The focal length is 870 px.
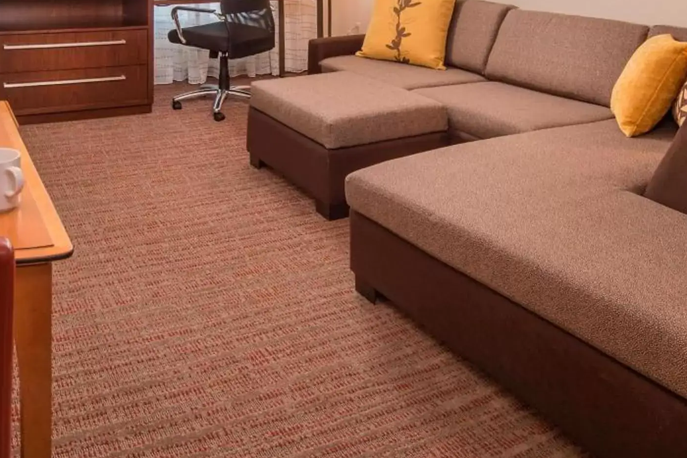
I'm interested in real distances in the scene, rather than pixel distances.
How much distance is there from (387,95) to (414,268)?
153 cm

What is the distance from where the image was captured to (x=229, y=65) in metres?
6.51

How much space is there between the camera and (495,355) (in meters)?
2.16

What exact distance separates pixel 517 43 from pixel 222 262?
1984 mm

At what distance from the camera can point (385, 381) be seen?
2.36 metres

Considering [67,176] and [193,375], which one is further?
[67,176]

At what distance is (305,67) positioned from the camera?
6.91 metres

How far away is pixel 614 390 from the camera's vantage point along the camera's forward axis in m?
1.80

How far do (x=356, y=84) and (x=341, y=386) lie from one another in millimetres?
2054

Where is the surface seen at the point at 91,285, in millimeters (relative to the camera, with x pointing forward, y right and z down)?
(2966, -853, 188)

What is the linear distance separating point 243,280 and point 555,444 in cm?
131

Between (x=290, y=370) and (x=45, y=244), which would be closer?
(x=45, y=244)

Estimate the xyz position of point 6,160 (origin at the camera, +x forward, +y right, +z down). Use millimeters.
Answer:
(1393, -539, -110)

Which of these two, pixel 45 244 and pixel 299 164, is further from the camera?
pixel 299 164

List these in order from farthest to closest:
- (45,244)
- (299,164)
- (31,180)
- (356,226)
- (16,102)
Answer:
(16,102), (299,164), (356,226), (31,180), (45,244)

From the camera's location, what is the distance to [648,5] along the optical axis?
391 cm

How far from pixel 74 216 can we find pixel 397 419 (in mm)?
1987

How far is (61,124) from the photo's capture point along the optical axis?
5.24 m

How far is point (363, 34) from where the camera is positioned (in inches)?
226

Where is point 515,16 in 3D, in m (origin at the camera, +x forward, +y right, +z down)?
(4.37, 0.88, -1.09)

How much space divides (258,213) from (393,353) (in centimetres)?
134

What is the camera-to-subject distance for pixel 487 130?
3.61 meters

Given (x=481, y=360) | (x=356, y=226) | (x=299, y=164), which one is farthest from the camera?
(x=299, y=164)
